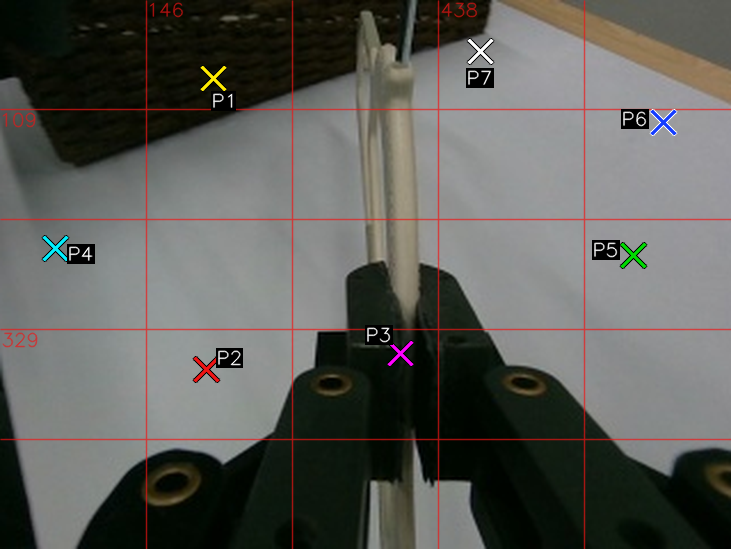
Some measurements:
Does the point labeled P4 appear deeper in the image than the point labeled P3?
Yep

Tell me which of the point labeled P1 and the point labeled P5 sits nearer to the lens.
point labeled P5

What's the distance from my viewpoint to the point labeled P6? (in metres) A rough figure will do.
0.36

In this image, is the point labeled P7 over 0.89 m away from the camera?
Nope

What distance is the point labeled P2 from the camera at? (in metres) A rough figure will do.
0.23

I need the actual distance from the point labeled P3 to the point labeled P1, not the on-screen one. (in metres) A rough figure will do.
0.32

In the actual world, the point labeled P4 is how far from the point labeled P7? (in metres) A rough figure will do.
0.37

